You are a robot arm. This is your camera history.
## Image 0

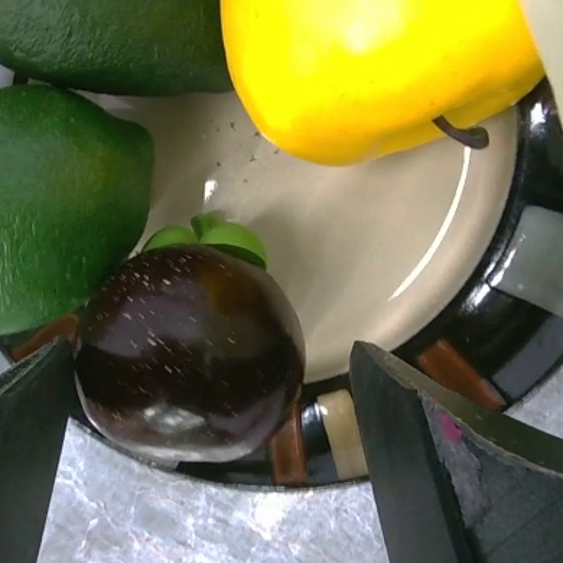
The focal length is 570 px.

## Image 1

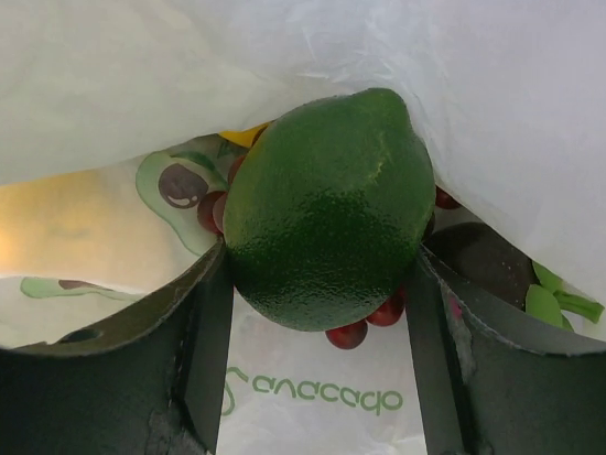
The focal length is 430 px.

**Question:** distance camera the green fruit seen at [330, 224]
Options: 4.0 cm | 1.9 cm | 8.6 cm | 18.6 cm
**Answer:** 8.6 cm

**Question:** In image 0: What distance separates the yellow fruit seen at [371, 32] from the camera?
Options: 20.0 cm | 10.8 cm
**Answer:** 10.8 cm

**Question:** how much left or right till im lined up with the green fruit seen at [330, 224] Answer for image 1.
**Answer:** 0.2 cm to the right

